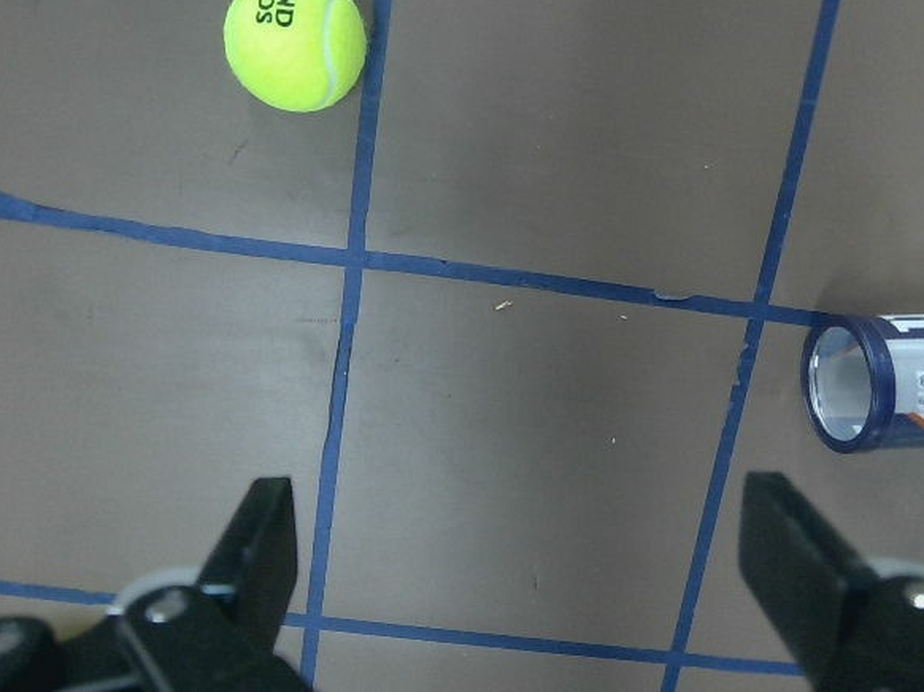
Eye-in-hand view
How far must the jaws travel forward to reach the level of the tennis ball bucket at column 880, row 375? Round it. Don't use digits.
=> twenty-two centimetres
How big is the sideways gap from the hand to the tennis ball bucket, and which way? Round it. Don't use digits.
=> right: twenty centimetres
